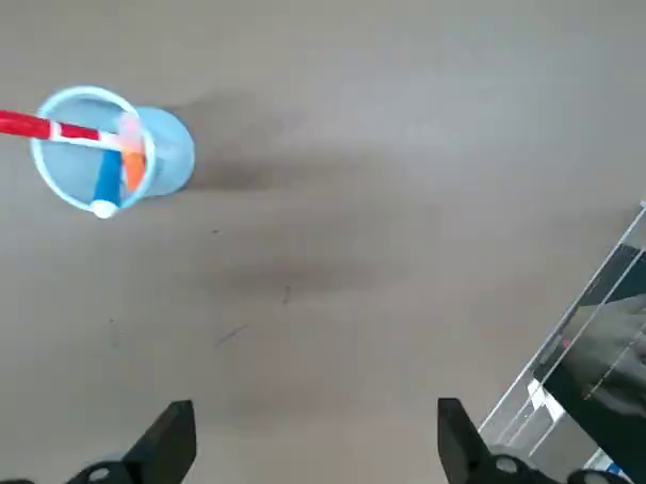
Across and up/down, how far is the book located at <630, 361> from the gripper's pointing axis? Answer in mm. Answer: right: 256 mm, then down: 59 mm
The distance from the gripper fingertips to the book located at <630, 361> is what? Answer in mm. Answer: 325 mm
